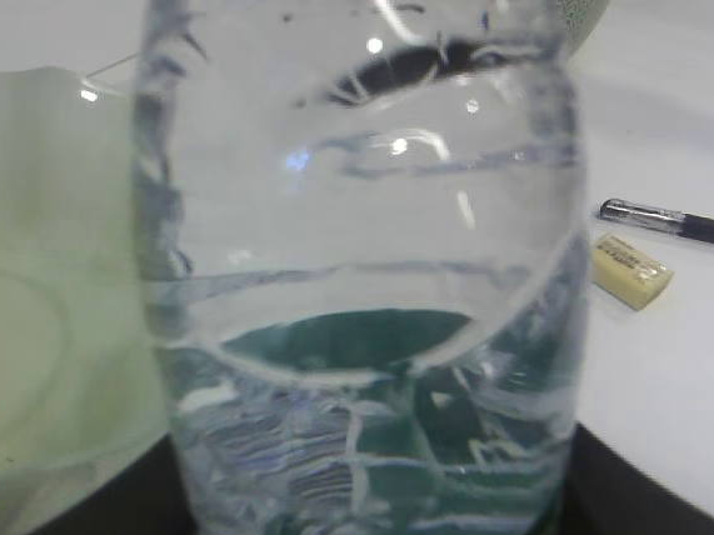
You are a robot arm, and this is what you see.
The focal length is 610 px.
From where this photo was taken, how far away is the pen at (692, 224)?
11.7 in
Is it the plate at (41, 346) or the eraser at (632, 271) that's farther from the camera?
The eraser
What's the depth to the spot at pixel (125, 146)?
9.9 in
